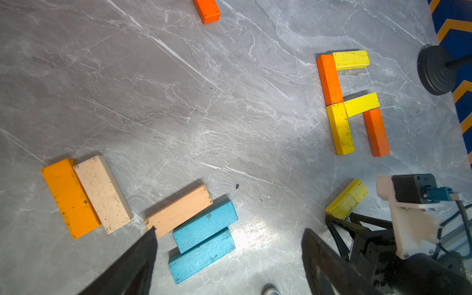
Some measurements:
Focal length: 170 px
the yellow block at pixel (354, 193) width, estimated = 3.4 cm.
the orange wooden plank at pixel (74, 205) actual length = 8.6 cm.
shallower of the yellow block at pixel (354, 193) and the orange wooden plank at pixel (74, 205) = The orange wooden plank.
